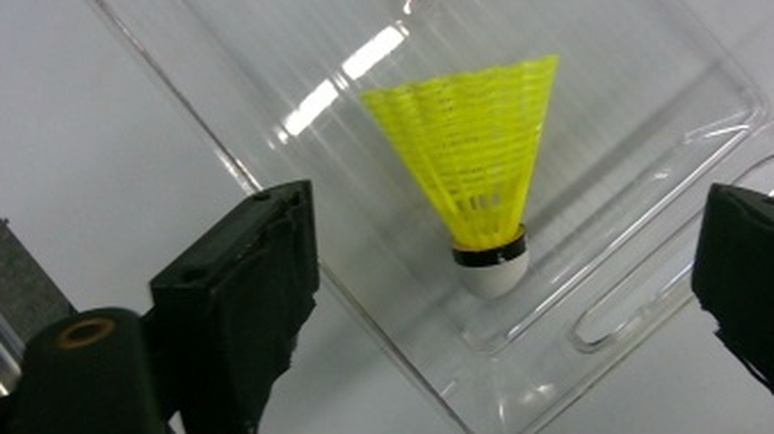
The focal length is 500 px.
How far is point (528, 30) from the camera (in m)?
0.20
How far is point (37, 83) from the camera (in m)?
0.20
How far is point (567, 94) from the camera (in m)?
0.19
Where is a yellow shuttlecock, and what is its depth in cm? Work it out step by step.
Pixel: (460, 119)
Endpoints: (458, 73), (501, 293)
Span in the image = √((501 - 458)² + (293 - 73)²) = 224 px
Actual span ≈ 7.4 cm
Distance = focal length × actual span / span in the image = 500 × 7.4 / 224 = 16.5 cm
